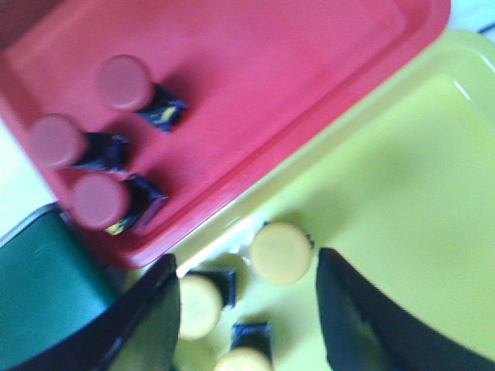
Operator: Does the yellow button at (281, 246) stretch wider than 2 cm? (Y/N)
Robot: Y
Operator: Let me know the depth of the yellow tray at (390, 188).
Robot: Looking through the camera, the yellow tray at (390, 188) is about 29 cm away.
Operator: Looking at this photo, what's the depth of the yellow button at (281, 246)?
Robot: The distance between the lens and the yellow button at (281, 246) is 23 cm.
